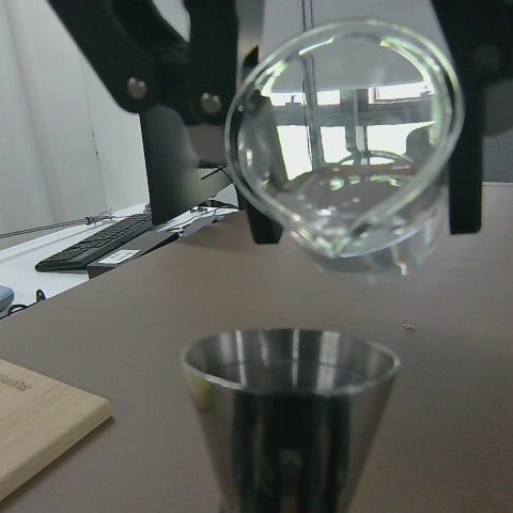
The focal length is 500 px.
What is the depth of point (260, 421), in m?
0.088
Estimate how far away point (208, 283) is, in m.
0.718
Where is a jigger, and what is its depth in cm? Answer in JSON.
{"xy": [291, 401], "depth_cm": 8.6}
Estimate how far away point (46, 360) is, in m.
0.548
